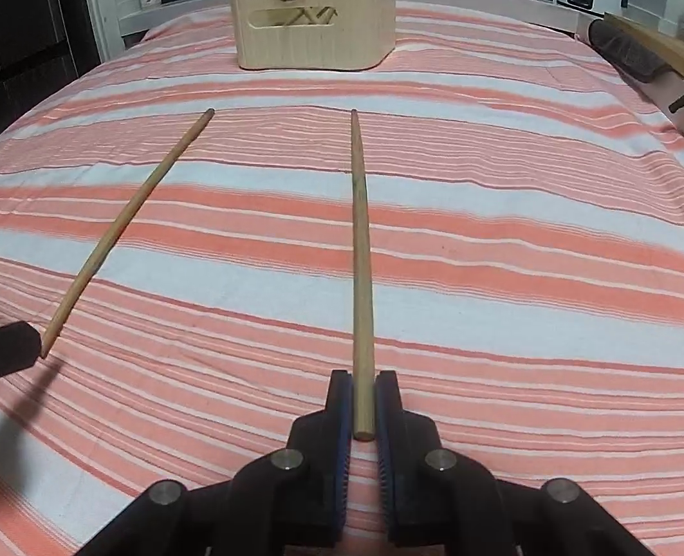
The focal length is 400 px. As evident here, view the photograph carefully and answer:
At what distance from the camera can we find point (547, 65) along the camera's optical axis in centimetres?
36.0

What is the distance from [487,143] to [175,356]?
221mm

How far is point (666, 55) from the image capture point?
251 millimetres

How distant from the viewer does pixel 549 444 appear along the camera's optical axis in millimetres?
107

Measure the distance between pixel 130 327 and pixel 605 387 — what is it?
191 millimetres

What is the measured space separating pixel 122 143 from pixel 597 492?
0.373 m

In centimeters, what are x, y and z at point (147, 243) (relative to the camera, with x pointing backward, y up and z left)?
(-18.7, 1.8, 10.1)

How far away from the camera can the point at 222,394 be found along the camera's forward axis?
130 mm

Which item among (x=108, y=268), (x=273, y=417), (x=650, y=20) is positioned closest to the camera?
(x=273, y=417)

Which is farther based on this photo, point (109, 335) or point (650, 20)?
point (650, 20)

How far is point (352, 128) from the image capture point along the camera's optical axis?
256 mm

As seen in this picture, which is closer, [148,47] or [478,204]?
[478,204]

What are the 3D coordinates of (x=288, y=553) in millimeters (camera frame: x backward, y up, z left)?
(-92, -79, 16)

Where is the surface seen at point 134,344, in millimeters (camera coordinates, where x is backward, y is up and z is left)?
(-145, -27, 85)

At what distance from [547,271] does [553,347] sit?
4.1 cm

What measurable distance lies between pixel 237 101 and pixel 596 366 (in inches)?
12.69

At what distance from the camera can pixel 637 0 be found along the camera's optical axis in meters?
0.515

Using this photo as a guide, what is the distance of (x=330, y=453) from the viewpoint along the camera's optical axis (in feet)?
0.274

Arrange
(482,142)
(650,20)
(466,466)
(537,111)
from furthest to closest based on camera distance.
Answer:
1. (650,20)
2. (537,111)
3. (482,142)
4. (466,466)

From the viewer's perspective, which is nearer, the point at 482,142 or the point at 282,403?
the point at 282,403

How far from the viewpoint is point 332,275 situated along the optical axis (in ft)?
0.544

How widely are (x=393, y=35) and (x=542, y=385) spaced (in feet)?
1.329

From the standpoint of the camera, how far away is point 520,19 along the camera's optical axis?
0.554 metres
